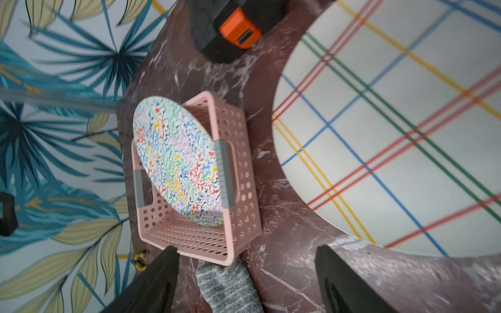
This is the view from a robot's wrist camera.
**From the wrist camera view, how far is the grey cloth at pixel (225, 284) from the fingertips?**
262mm

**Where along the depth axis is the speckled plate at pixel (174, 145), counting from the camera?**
322mm

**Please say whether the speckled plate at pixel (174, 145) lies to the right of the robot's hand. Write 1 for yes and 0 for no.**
0

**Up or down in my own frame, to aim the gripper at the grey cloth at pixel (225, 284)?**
down

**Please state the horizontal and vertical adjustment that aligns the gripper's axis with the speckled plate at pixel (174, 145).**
left: 133mm and down: 43mm

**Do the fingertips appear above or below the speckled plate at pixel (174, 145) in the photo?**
below

